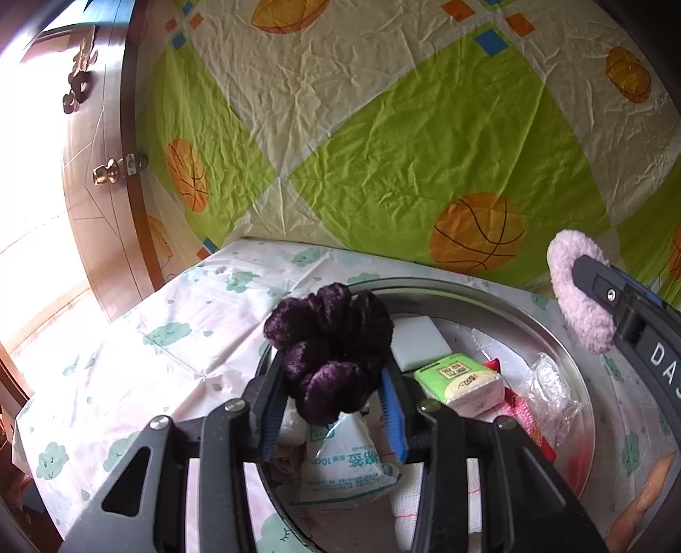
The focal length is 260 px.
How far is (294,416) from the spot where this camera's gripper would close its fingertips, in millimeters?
45

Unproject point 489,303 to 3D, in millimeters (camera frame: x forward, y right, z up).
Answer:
(242, 167, -13)

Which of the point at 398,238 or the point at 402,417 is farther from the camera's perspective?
the point at 398,238

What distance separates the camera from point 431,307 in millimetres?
278

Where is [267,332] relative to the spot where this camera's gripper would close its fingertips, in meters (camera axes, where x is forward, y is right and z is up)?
(-0.024, -0.028, 0.017)

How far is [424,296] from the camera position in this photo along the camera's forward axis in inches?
10.76

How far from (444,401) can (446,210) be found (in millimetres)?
272

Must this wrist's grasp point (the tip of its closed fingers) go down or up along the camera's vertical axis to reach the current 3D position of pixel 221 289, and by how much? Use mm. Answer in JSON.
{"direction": "up", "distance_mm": 37}

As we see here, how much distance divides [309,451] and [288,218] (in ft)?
1.247

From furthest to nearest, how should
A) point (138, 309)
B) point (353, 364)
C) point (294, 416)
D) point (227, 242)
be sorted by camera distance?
1. point (227, 242)
2. point (138, 309)
3. point (294, 416)
4. point (353, 364)

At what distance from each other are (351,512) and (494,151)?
39.9 centimetres

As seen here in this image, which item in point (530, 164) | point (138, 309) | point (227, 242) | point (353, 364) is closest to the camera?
point (353, 364)

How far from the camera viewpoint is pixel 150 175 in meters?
0.520

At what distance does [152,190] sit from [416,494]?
31.41 inches

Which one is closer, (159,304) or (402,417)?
(402,417)

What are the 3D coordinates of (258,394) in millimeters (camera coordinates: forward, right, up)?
(83, -26, -36)

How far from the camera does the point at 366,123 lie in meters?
0.300

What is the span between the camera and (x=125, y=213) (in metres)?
0.490

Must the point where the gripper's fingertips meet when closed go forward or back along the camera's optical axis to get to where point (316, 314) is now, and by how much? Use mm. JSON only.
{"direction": "back", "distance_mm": 23}

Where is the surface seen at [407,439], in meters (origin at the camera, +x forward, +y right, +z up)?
(0.065, 0.022, -0.043)

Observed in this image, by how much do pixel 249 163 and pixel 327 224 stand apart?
0.575 ft

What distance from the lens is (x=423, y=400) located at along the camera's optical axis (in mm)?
78

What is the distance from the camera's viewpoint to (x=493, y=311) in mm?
241

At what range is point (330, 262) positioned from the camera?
16.95 inches

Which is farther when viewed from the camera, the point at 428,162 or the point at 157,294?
the point at 157,294

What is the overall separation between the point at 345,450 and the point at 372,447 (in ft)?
0.051

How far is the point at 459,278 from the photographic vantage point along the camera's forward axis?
1.263 ft
